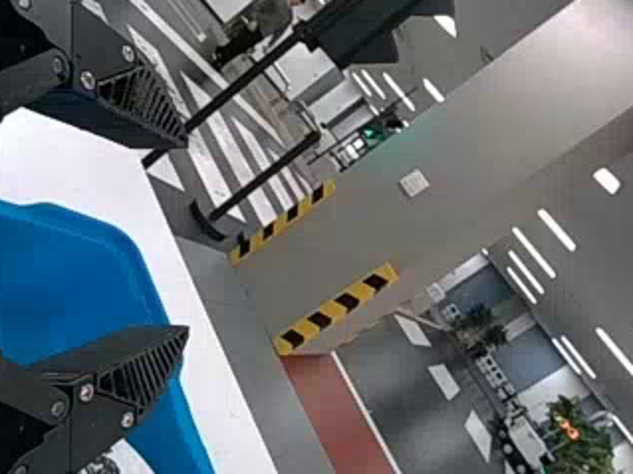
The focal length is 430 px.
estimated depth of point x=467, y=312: 1143cm
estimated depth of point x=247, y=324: 236cm
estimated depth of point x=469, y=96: 235cm
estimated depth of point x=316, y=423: 240cm
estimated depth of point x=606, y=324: 682cm
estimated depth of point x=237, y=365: 202cm
